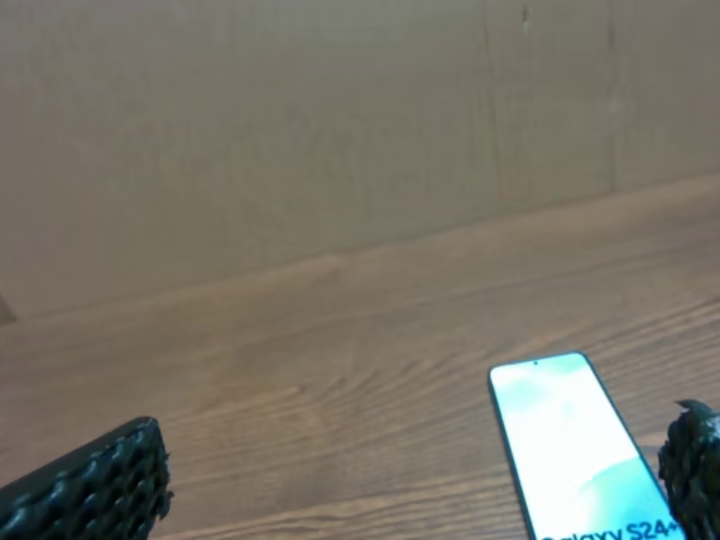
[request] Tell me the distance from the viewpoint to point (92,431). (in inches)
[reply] 17.4 inches
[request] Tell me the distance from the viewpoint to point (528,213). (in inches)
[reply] 24.2 inches
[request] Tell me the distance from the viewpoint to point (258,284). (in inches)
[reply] 24.3 inches
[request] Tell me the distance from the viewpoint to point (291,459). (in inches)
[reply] 13.9 inches
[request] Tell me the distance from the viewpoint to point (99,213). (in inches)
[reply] 24.8 inches
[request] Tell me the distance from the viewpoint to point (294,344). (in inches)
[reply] 19.0 inches
